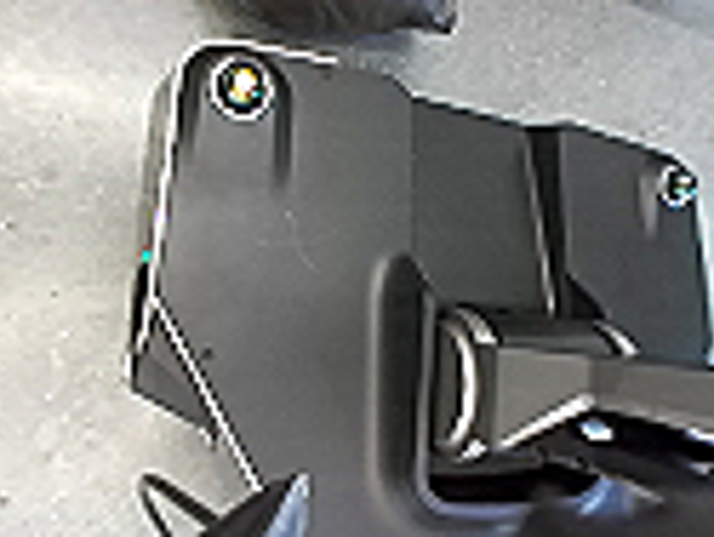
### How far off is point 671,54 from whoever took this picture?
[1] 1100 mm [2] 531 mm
[1]

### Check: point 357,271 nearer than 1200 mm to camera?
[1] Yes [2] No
[1]

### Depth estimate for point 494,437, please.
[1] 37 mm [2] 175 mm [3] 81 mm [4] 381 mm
[4]

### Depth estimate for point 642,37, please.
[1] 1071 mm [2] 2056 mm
[1]

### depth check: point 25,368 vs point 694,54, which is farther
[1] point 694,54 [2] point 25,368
[1]

